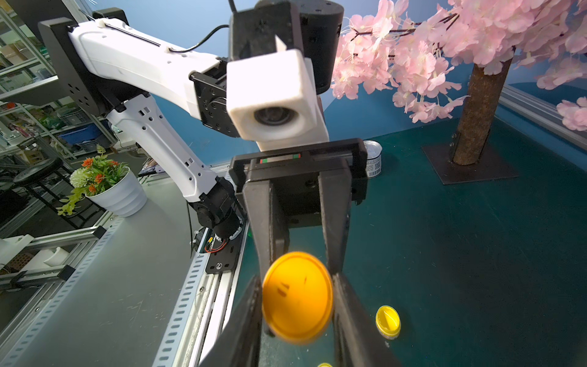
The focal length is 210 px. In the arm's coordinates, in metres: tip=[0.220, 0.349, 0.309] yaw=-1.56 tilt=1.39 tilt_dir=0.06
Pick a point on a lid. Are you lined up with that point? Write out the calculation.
Lid: at (296, 283)
Going straight down, the gripper lands at: (295, 289)
Offset right in the picture ≈ 0.002 m
Offset up in the picture ≈ -0.001 m
Picture right, in the arm's axes = (cos(yaw), sin(yaw)) = (cos(-1.56), sin(-1.56)) = (0.011, -1.000)
Picture up, in the arm's axes = (-sin(yaw), cos(yaw)) = (1.000, 0.011)
Move = offset right × picture right + offset up × picture up = 0.002 × (0.011, -1.000) + (-0.001) × (1.000, 0.011) = (-0.001, -0.002) m
New position = tip + move = (0.220, 0.349) + (-0.001, -0.002) = (0.219, 0.347) m
Length of the move = √((-0.001)² + (-0.002)²) = 0.002 m
Lined up (within 0.02 m)? 0.002 < 0.02, so yes
